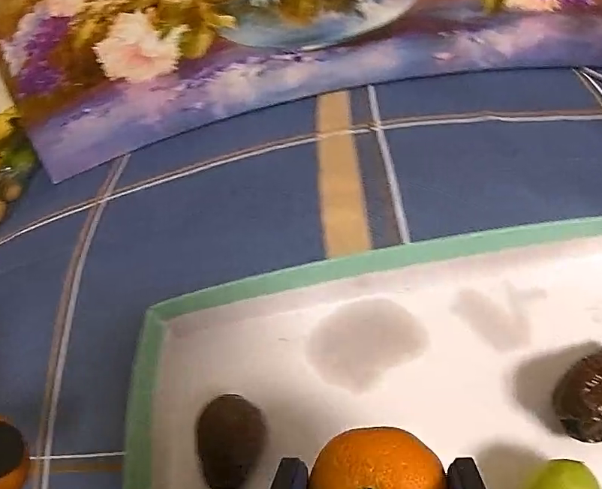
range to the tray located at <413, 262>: 230 millimetres.
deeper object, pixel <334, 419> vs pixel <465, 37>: Pixel <465, 37>.
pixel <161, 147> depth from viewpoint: 418 millimetres.
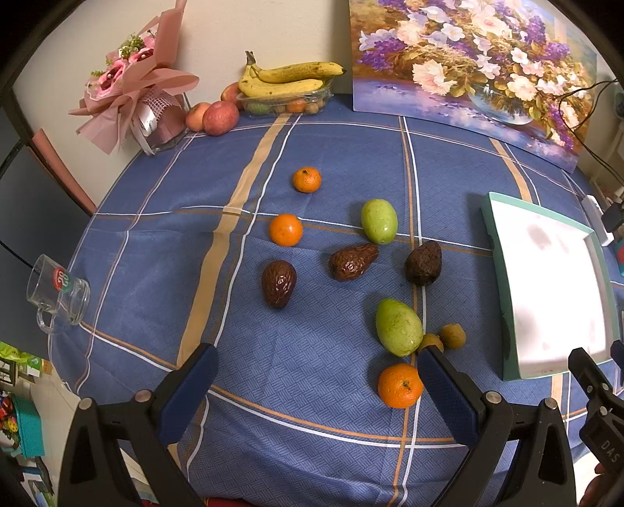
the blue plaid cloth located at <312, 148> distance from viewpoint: 333 millimetres.
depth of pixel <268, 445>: 172 millimetres.
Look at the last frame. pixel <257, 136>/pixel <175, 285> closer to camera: Pixel <175, 285>.
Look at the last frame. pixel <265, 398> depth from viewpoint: 194 millimetres.
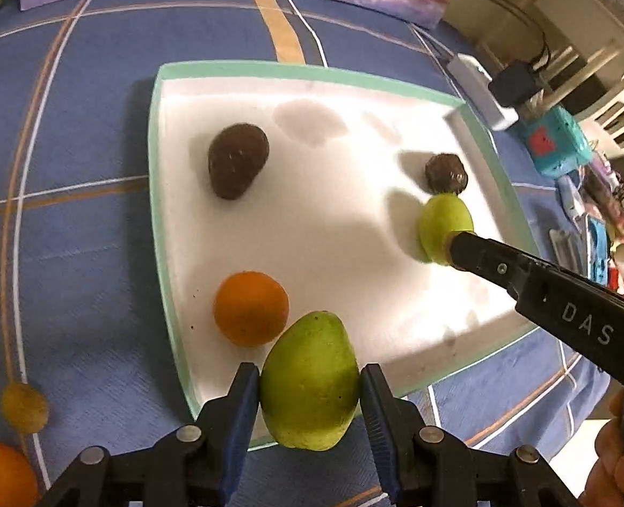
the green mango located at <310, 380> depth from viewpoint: 106 millimetres.
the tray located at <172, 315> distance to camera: 135 millimetres.
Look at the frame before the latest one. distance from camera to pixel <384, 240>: 235 millimetres.
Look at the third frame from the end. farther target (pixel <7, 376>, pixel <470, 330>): Pixel <7, 376>.
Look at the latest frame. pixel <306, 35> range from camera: 279 millimetres.
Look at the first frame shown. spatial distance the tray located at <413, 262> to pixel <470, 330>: 45 millimetres.
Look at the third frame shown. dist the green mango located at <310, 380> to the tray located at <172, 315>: 70 millimetres.
